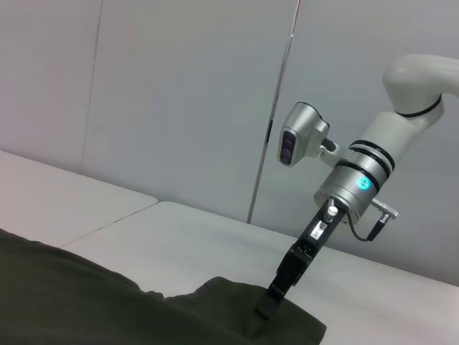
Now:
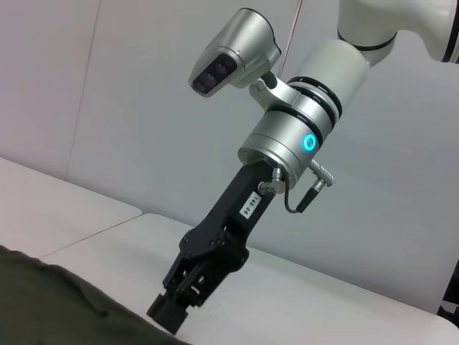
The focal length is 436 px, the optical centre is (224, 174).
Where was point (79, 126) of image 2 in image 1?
[91, 119]
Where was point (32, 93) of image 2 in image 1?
[43, 89]
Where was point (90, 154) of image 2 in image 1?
[103, 147]
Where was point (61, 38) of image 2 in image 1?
[67, 33]
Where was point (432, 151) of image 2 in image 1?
[447, 120]
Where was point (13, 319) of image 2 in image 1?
[34, 304]
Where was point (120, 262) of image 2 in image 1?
[138, 248]
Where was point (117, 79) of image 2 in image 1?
[125, 70]
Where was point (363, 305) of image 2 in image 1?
[383, 279]
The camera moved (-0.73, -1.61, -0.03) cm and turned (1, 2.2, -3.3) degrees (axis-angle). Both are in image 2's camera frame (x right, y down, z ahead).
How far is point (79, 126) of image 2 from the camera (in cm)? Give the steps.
In image 1: (91, 119)
Lens distortion: small
With the camera's turn undone = (91, 119) rotated by (-1, -2.2, 3.3) degrees = (76, 118)
Parallax in y = 118 − 126 = -8 px, too small to triangulate
Depth ≈ 88.4 cm
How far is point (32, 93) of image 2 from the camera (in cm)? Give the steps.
In image 1: (43, 89)
Lens distortion: small
With the camera's turn undone = (43, 89) rotated by (-1, -2.2, 3.3) degrees = (29, 85)
Parallax in y = 85 − 93 = -8 px, too small to triangulate
Depth ≈ 89.5 cm
